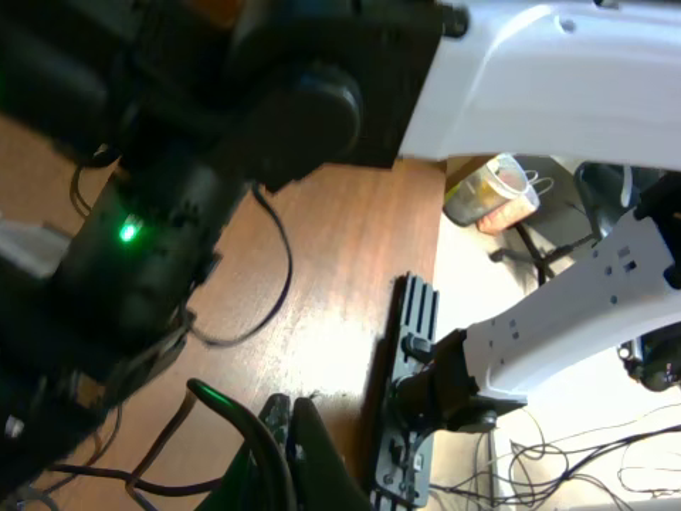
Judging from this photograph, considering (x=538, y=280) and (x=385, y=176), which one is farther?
(x=538, y=280)

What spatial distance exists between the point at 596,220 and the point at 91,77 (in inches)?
93.10

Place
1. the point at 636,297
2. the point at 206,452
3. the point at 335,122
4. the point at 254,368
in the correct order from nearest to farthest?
1. the point at 335,122
2. the point at 636,297
3. the point at 206,452
4. the point at 254,368

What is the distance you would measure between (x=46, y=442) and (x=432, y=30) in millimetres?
199

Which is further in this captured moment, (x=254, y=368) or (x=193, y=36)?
(x=254, y=368)

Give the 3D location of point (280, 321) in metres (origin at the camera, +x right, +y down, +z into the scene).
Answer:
(-0.070, 0.075, 0.524)

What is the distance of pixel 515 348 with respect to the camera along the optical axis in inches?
15.09

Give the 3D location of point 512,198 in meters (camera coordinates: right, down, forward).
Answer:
(0.831, -0.280, 2.314)

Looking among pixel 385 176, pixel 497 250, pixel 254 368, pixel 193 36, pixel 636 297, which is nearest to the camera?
pixel 193 36

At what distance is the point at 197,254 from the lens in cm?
20.1

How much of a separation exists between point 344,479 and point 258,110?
0.378ft

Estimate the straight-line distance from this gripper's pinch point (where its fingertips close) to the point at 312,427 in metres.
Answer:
0.019

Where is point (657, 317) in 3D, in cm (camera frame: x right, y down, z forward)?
(19.6, 3.8, 30.1)

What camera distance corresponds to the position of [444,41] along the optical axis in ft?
0.472

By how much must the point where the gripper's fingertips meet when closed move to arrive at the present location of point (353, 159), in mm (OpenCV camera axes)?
(14, -69, 78)

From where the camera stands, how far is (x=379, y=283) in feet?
2.138

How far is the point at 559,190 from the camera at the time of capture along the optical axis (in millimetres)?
2426

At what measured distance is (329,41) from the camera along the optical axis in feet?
0.457

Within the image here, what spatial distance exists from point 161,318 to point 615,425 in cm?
262.1

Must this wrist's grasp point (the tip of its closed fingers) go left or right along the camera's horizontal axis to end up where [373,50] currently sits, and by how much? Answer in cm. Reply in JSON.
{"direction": "right", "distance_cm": 1.9}

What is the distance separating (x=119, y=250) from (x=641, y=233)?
29.5cm

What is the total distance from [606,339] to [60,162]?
52.2 centimetres

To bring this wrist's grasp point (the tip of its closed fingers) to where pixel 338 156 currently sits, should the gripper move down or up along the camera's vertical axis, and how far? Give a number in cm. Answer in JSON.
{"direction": "up", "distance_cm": 6.7}

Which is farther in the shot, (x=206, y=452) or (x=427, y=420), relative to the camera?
(x=427, y=420)

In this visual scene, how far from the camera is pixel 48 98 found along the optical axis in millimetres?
153

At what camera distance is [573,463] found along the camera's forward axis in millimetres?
1933

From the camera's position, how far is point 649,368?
2697 millimetres
